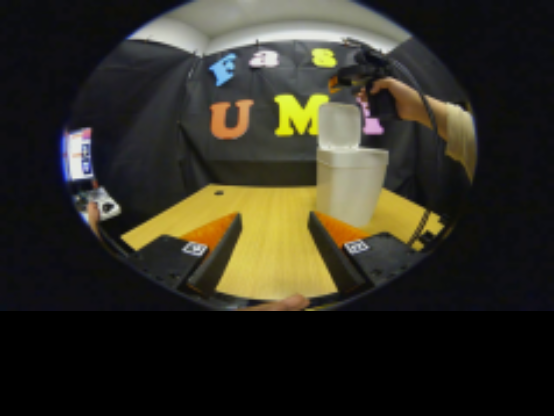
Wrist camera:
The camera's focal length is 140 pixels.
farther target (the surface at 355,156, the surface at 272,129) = surface at 272,129
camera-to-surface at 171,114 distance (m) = 0.728
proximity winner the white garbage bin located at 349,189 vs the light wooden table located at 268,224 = white garbage bin
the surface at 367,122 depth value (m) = 0.735
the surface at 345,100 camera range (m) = 0.798
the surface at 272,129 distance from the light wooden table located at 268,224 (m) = 0.600
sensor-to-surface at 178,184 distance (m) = 0.822
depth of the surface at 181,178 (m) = 0.846
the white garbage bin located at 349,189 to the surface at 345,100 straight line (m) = 0.801
